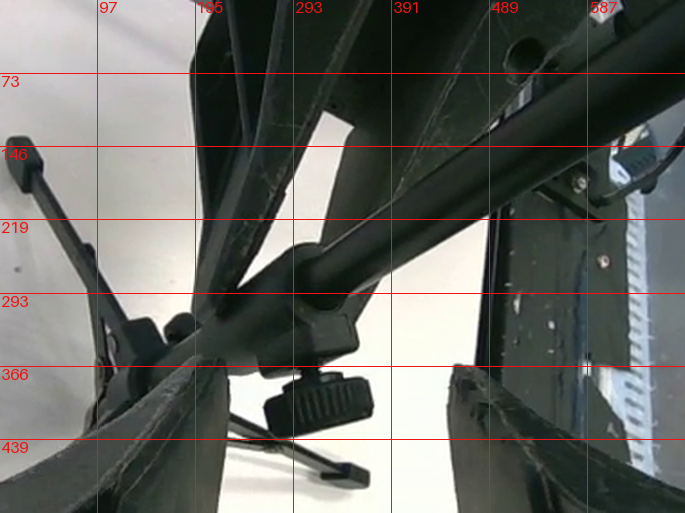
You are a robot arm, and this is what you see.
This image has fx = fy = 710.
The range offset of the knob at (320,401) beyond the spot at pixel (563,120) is 0.05 meters.
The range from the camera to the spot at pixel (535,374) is 0.40 meters.
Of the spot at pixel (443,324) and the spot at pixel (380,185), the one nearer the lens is the spot at pixel (380,185).
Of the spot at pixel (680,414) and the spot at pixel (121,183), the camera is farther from the spot at pixel (680,414).
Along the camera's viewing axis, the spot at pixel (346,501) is 0.30 meters out.
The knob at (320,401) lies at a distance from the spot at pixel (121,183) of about 0.20 meters.
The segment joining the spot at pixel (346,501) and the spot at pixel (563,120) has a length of 0.25 meters.
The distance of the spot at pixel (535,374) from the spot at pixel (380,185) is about 0.28 meters.
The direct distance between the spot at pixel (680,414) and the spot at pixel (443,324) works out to 0.20 meters.
